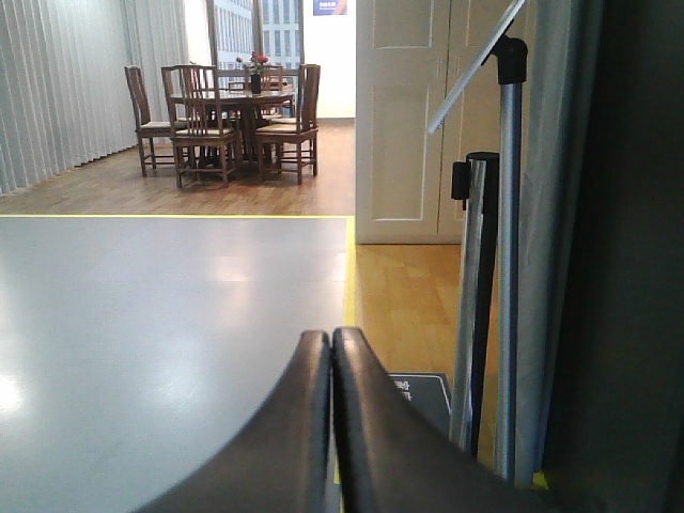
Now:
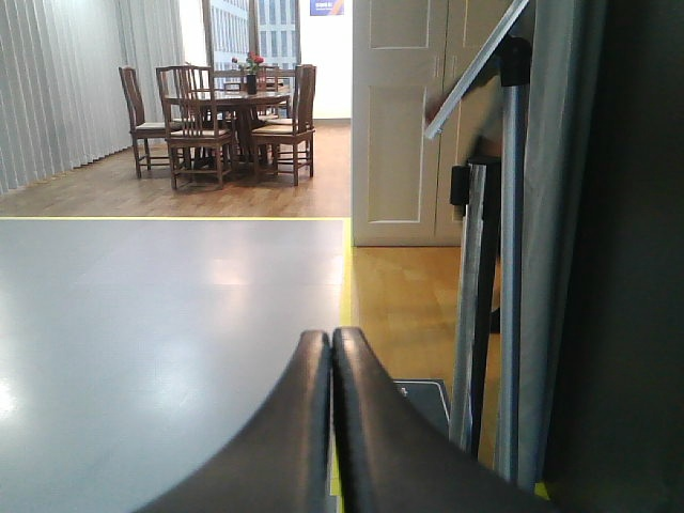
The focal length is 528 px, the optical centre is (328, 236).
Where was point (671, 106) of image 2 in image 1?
[664, 103]
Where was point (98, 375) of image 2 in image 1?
[106, 369]
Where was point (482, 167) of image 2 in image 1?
[482, 162]
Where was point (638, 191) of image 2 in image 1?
[633, 186]
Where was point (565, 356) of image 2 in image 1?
[563, 348]
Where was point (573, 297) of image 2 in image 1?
[571, 290]
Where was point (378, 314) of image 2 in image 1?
[381, 310]
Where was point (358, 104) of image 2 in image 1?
[361, 103]
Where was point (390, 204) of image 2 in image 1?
[393, 202]
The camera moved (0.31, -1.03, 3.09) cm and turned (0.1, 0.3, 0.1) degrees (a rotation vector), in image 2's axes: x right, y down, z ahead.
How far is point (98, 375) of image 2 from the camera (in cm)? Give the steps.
Match in image 1: (106, 369)
Lens distortion: small
With the camera's turn undone = (106, 369) rotated by (-0.1, -0.3, -0.1) degrees = (103, 371)
Parallax in x = 103 − 98 = 5 px, too small to triangulate
Depth ≈ 180.9 cm
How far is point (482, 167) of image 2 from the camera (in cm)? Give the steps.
Match in image 1: (482, 162)
Lens distortion: small
With the camera's turn undone = (482, 162) rotated by (-0.1, -0.3, -0.1) degrees = (479, 163)
Parallax in y = 163 − 167 = -4 px, too small to triangulate
Depth ≈ 88.1 cm
